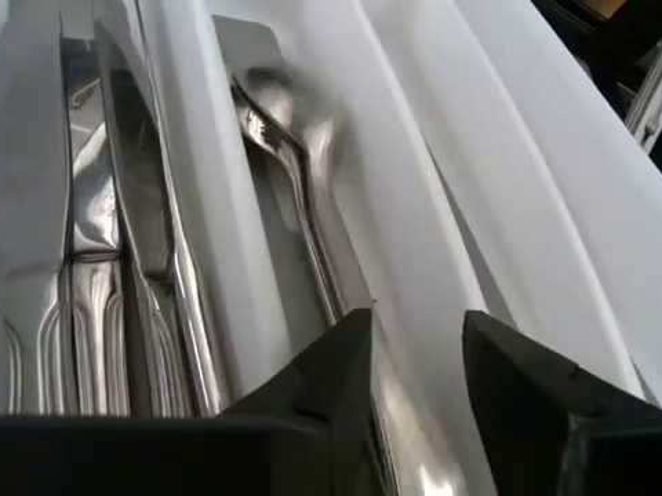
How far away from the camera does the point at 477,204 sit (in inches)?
7.10

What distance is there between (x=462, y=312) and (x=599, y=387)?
56 mm

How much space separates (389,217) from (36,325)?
0.094 meters

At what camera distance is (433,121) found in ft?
0.654

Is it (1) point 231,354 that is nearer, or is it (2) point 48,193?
(1) point 231,354

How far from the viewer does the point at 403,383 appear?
0.386 ft

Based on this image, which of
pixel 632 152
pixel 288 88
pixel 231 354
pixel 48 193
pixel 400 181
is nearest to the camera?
pixel 231 354

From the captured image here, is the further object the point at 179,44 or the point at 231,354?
the point at 179,44

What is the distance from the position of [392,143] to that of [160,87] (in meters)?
0.070

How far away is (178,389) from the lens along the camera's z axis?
9.6 cm

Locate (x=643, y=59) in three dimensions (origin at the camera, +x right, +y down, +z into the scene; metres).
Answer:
(0.253, -0.152, 0.341)

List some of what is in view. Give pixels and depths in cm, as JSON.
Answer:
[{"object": "spoon", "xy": [297, 193], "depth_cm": 14.7}]

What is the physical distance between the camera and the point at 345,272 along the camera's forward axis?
0.135 meters

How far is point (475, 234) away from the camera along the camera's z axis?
17.7cm

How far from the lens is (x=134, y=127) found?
12.6 centimetres

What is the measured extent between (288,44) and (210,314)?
0.126m

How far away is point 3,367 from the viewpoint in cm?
9.6

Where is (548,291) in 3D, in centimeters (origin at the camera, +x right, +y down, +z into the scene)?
(8.0, 1.6, 15.8)
